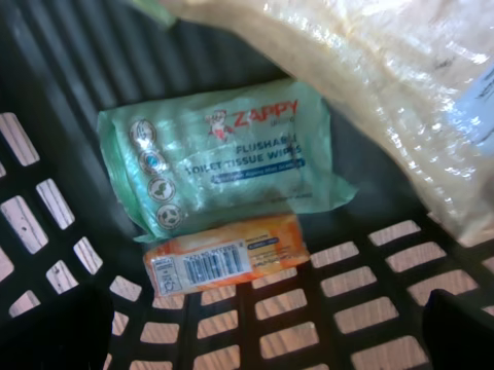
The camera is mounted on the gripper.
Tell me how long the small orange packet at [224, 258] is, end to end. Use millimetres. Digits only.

74

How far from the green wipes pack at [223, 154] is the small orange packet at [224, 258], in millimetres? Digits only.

52

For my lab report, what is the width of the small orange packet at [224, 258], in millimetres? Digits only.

27

